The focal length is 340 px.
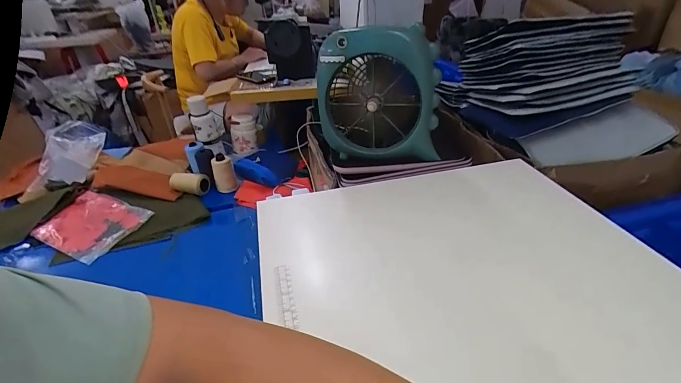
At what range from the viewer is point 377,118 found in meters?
0.719

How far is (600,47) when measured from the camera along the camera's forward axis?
949 millimetres

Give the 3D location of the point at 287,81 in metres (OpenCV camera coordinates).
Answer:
(-0.193, -0.406, 1.281)

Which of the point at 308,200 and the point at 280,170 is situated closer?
the point at 308,200

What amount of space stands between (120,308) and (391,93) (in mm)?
711

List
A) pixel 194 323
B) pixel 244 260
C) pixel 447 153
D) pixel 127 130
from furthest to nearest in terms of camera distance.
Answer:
pixel 127 130 > pixel 244 260 > pixel 447 153 > pixel 194 323

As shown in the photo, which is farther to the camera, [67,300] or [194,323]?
[194,323]

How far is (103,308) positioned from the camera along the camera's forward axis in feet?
0.717

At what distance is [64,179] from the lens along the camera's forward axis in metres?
1.146

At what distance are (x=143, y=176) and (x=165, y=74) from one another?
1075 millimetres

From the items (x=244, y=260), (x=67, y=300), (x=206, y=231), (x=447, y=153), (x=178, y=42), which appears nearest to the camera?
(x=67, y=300)

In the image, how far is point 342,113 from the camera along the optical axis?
0.755 metres

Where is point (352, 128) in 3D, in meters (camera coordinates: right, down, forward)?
(0.029, -0.152, 0.824)

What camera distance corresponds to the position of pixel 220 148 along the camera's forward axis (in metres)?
1.254

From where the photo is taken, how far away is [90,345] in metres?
0.202

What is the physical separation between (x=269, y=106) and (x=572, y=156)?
112.3 centimetres

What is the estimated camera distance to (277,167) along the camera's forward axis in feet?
4.281

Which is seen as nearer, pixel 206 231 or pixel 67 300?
pixel 67 300

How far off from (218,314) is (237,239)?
664 mm

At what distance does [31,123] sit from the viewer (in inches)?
78.44

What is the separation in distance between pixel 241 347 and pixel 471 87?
106.6 centimetres

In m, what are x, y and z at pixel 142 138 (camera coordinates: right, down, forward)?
(-1.275, -0.342, 2.259)

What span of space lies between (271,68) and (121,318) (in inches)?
53.87
